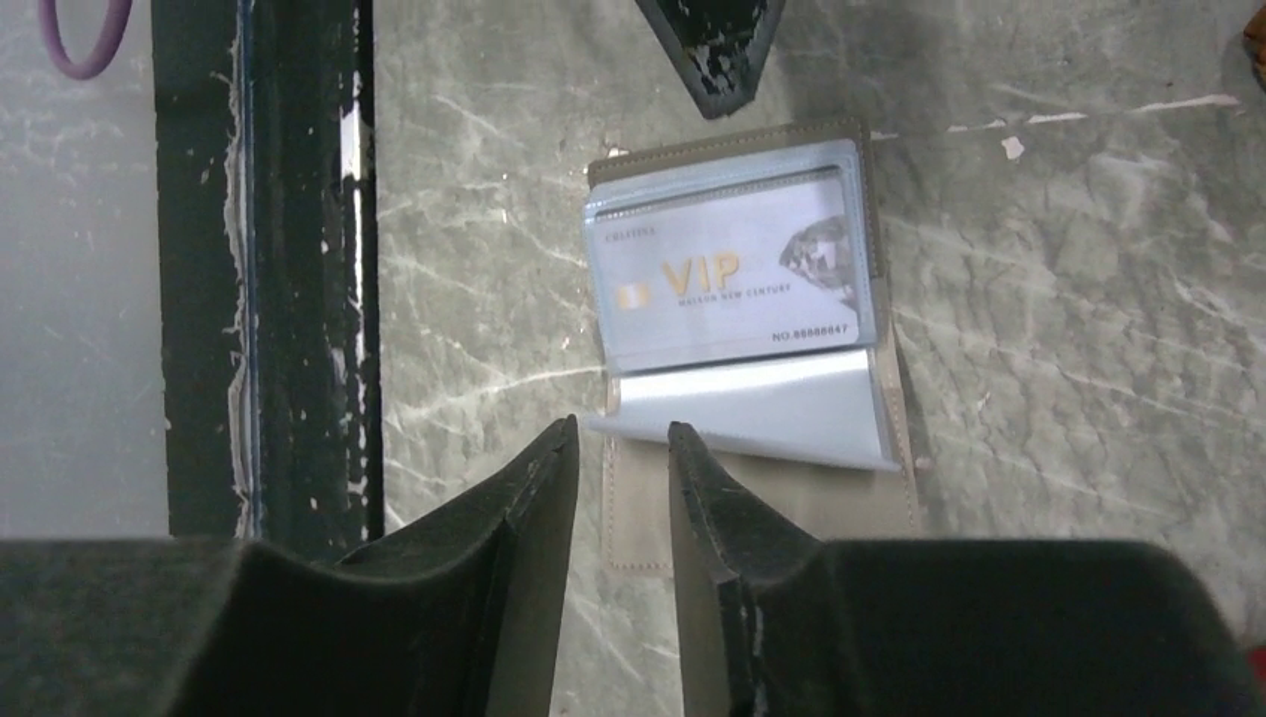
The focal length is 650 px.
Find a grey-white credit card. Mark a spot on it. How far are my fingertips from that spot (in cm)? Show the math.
Where the fingertips would meet: at (619, 437), depth ≈ 14.9 cm
Grey-white credit card: at (732, 272), depth ≈ 22.1 cm
Forward = object depth − fingertip depth = 22.1 − 14.9 = 7.2 cm
Right of the fingertips ≈ 3.5 cm
Down from the fingertips ≈ -4.7 cm
Distance = √(forward² + right² + down²) = √(7.2² + 3.5² + (-4.7)²) = 9.3 cm
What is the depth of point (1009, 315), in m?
0.218
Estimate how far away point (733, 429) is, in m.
0.226
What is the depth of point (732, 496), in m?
0.098
